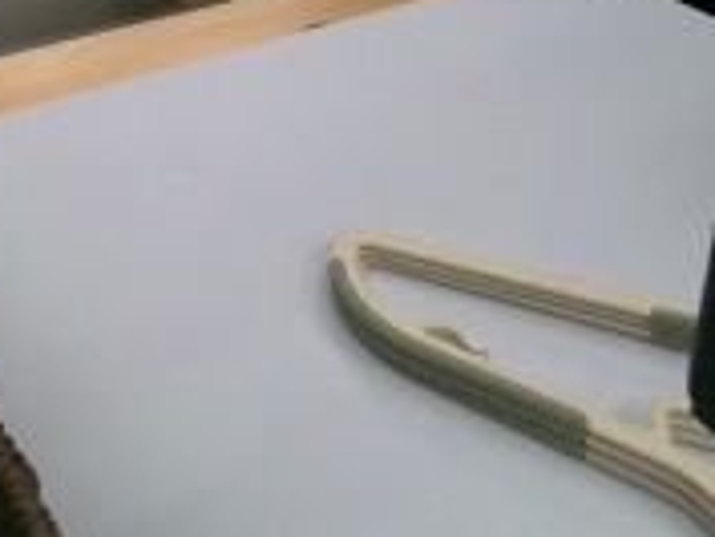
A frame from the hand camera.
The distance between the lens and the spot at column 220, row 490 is 30.4 cm.
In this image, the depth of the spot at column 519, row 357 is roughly 38.0 cm.
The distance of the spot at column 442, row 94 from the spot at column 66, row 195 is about 24.0 cm.
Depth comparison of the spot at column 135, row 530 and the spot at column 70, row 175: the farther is the spot at column 70, row 175.
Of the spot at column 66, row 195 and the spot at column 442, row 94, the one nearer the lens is the spot at column 66, row 195.
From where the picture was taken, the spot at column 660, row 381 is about 38.3 cm away.
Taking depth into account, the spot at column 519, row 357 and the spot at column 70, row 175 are 22.8 cm apart.
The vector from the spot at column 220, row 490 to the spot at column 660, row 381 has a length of 18.8 cm.
